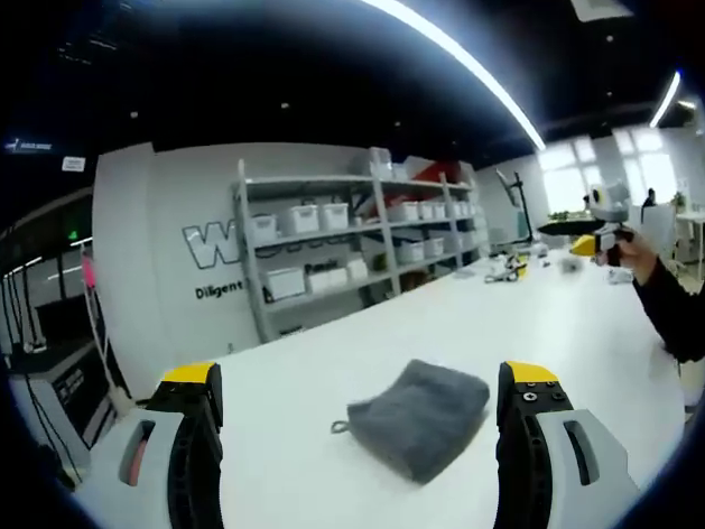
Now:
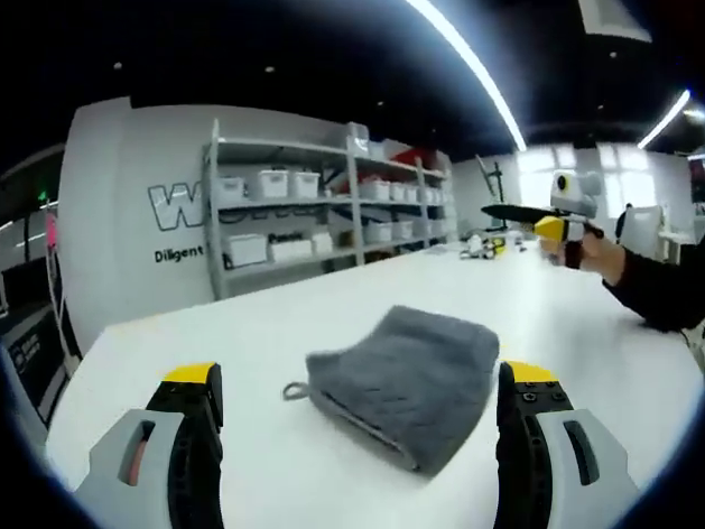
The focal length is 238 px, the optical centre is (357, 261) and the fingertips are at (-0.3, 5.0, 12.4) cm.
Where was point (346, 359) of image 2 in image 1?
[374, 406]
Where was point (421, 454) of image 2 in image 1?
[418, 469]
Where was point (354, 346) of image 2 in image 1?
[380, 396]
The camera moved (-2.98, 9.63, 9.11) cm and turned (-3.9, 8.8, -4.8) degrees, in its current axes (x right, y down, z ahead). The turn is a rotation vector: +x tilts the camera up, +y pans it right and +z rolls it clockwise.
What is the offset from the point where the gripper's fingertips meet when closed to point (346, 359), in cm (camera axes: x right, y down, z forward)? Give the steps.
Same point in image 1: (374, 406)
Lens distortion: too large to triangulate
Depth ~ 24.2 cm
Right of the camera ~ -1.2 cm
Down from the camera ~ 10.6 cm
Offset = (right, down, depth) - fingertips = (-1.2, 10.6, 24.2) - (-0.3, 5.0, 12.4) = (-0.9, 5.6, 11.8) cm
Would closing now pinch that exact spot? no
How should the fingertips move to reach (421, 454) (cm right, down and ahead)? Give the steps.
Same point in image 1: (418, 469)
Lens distortion: large, but it mostly cancels out here
Without the rotation = (418, 469) rotated by (3.9, -8.8, 4.8) degrees = (363, 441)
Parallax in x = 363 - 421 = -58 px
Pixels from centre = 363 - 357 = 6 px
Depth = (focal length * move right - pixels from centre * move ahead) / parallax = (238 * (-2.98) - 6 * 9.11) / (-58) = (-709.24 - 54.66) / (-58) = -763.9 / (-58) = 13.2 cm
Right of the camera ~ 4.9 cm
Down from the camera ~ 14.7 cm
Offset = (right, down, depth) - fingertips = (4.9, 14.7, 13.2) - (-0.3, 5.0, 12.4) = (5.2, 9.7, 0.8) cm
Would closing now pinch that exact spot? no
